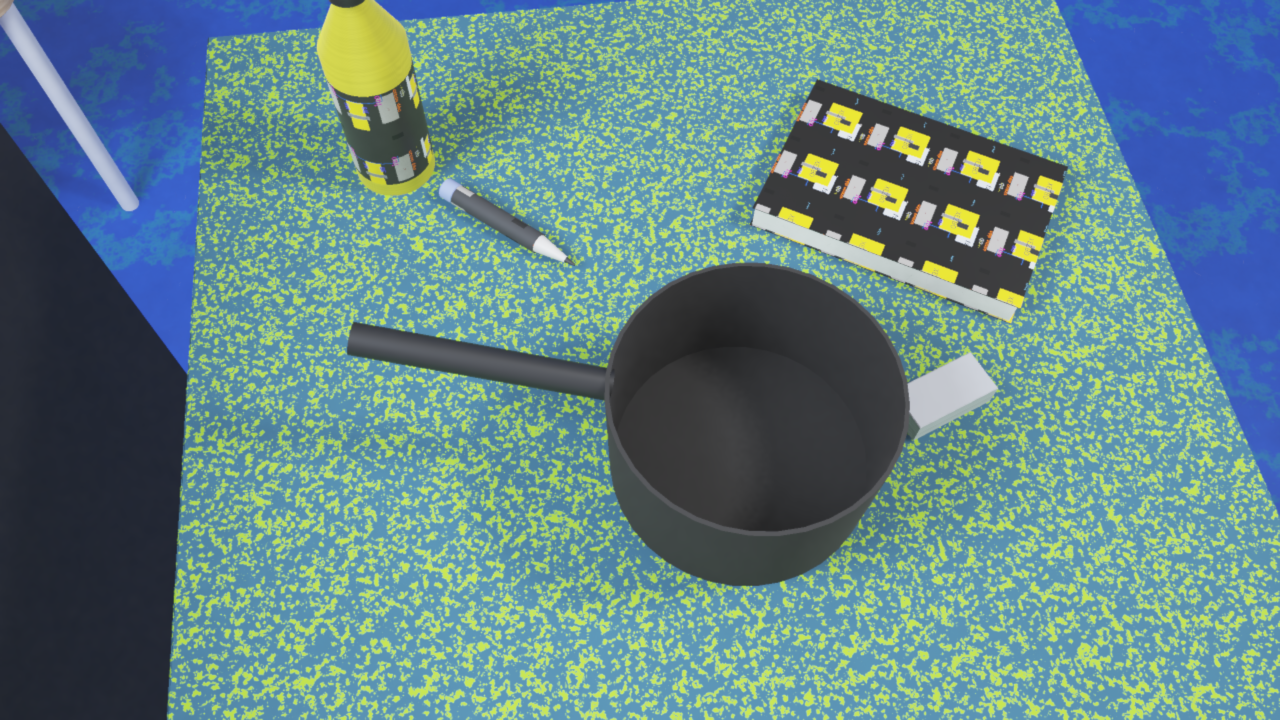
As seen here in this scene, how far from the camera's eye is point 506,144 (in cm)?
95.9

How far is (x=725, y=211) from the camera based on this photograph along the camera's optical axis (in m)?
0.930

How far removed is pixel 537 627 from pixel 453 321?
255mm

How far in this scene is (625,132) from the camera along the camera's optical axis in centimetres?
96.8

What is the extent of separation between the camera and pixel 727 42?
40.19 inches

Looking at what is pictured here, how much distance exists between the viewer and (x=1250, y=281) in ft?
5.841

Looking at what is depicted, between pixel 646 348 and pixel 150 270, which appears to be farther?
pixel 150 270

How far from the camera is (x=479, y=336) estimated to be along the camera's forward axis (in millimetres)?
868

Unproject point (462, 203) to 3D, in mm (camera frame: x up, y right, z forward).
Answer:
(129, -147, 912)

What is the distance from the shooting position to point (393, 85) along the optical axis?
0.825 metres

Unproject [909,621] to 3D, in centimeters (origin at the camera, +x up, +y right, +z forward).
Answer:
(-18.2, 18.8, 76.8)

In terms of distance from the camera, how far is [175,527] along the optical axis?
56.73 inches

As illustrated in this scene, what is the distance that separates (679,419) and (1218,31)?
5.653ft

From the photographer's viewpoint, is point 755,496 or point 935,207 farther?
point 935,207

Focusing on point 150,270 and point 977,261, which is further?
point 150,270

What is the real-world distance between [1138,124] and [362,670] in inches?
67.29

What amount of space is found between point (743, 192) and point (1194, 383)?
0.389m

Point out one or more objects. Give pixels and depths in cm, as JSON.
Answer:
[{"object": "block", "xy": [947, 394], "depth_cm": 82.6}, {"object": "marker", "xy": [500, 220], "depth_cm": 90.1}]
